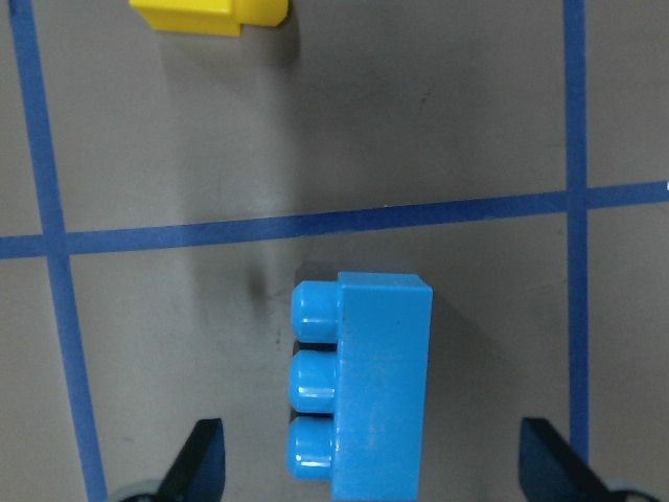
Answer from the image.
depth to the blue block at column 361, row 388 (inches):
7.7
measured depth of pixel column 329, row 413 (inches):
8.5
pixel column 478, row 129 depth value (inches):
8.5
pixel column 227, row 149 to the blue block at column 361, row 388 dist (inches):
4.6
